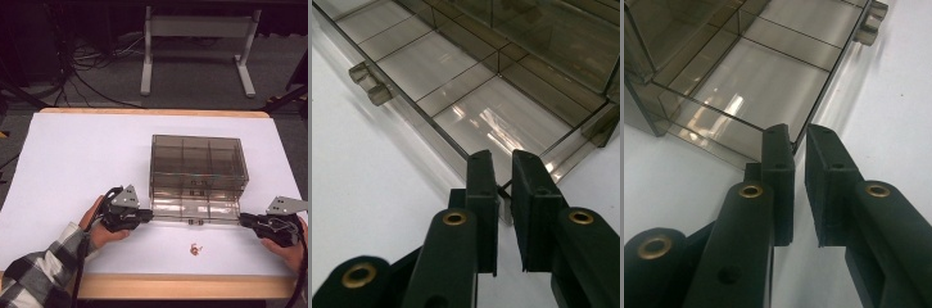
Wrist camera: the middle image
Q1. Estimate the camera's range to the surface at (429, 171). I need it in inches. Don't use digits.
A1. six inches

Q2. Estimate depth: the drawer seen at (464, 77). I need it in inches. Don't use digits.
A2. seven inches

Q3. what is distance of the surface at (402, 61) to the camera
I need it in inches. Don't use digits.
A3. eight inches

Q4. Taking depth into account, what's the distance between the surface at (577, 289) and the drawer seen at (464, 77)? I need it in inches. Don't use digits.
A4. six inches

Q5. dist the surface at (521, 70) to the surface at (429, 171)? I need it in inches. Don't use digits.
A5. four inches

Q6. What depth would a depth sensor at the camera report for the surface at (521, 70)? I need it in inches. Don't use digits.
A6. seven inches

